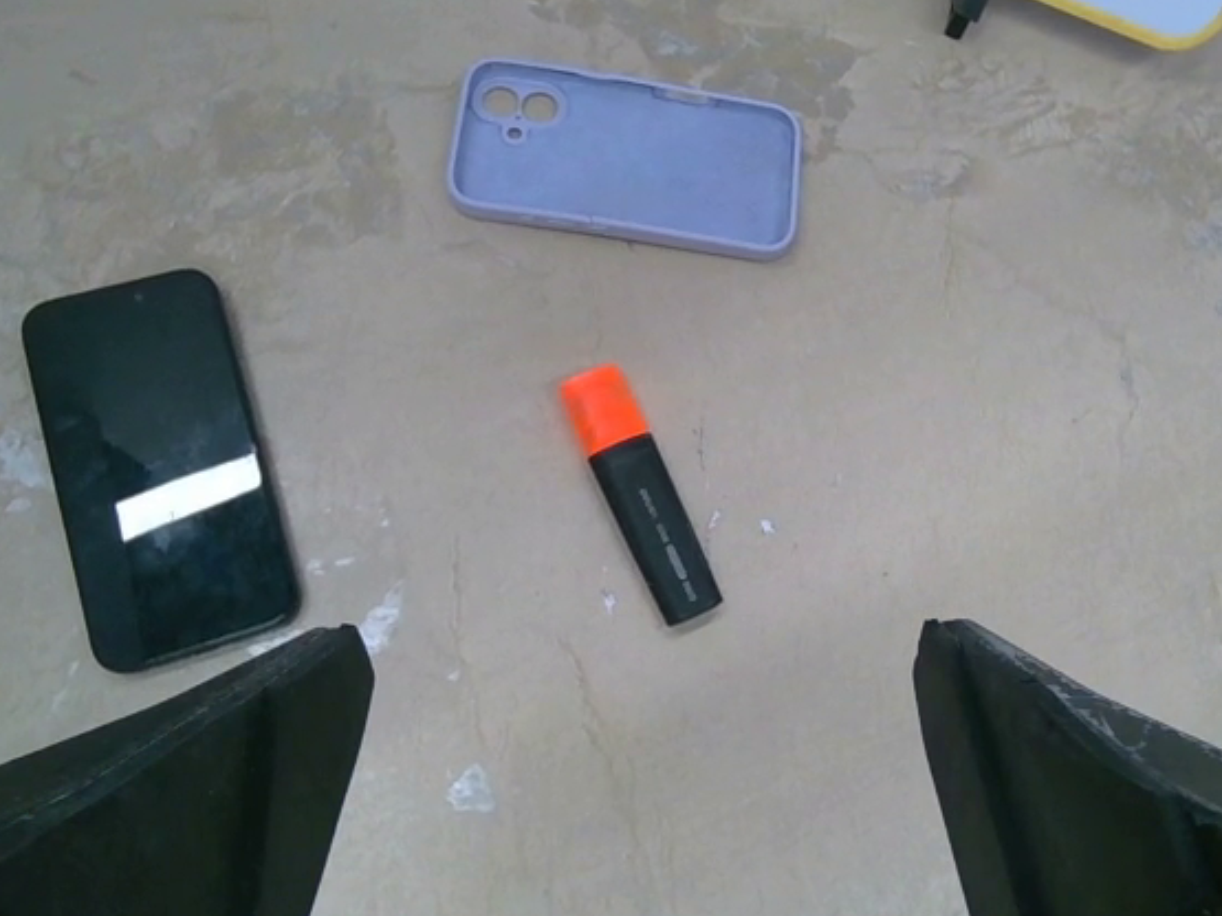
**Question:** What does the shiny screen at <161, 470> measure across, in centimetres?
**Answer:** 7.3 cm

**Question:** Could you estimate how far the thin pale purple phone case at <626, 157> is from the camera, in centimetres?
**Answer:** 41.9 cm

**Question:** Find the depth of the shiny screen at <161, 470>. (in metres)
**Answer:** 0.346 m

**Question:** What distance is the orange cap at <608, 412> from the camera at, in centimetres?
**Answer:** 37.1 cm

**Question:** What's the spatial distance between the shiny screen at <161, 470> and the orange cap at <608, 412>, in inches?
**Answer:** 6.5 in

